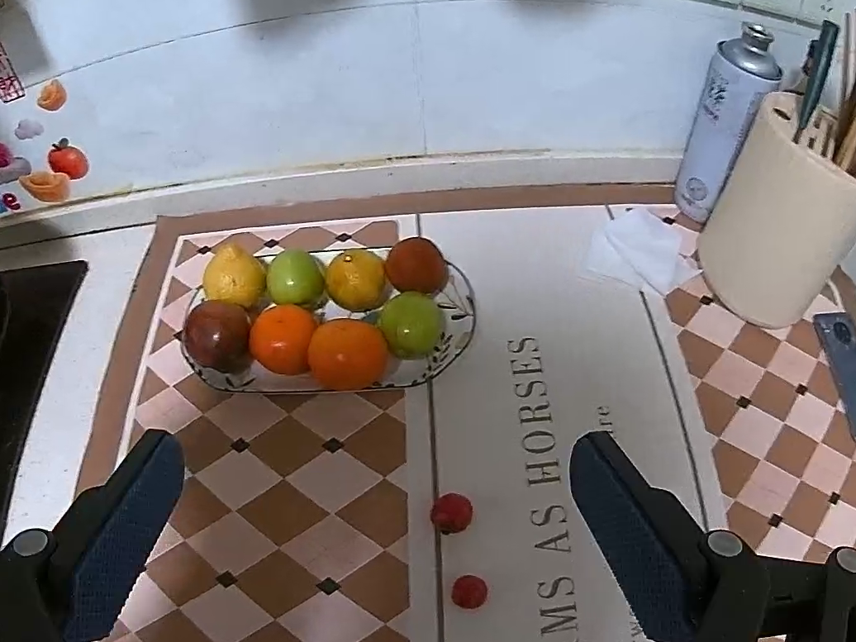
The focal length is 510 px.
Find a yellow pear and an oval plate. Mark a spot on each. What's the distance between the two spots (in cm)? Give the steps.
Yellow pear: pixel (235, 274), depth ≈ 45.9 cm
Oval plate: pixel (465, 301), depth ≈ 46.1 cm
Gap in the image plane ≈ 21.3 cm
Depth gap = 46.1 − 45.9 = 0.2 cm
Total distance = √(gap in the image plane² + depth gap²) = √(21.3² + 0.2²) = 21.3 cm
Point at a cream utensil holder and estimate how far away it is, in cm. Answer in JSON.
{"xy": [787, 236], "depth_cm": 34.8}
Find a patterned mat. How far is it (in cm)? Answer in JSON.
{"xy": [295, 510], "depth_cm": 38.2}
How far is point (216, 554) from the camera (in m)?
0.36
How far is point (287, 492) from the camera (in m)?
0.39
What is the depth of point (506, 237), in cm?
53.8
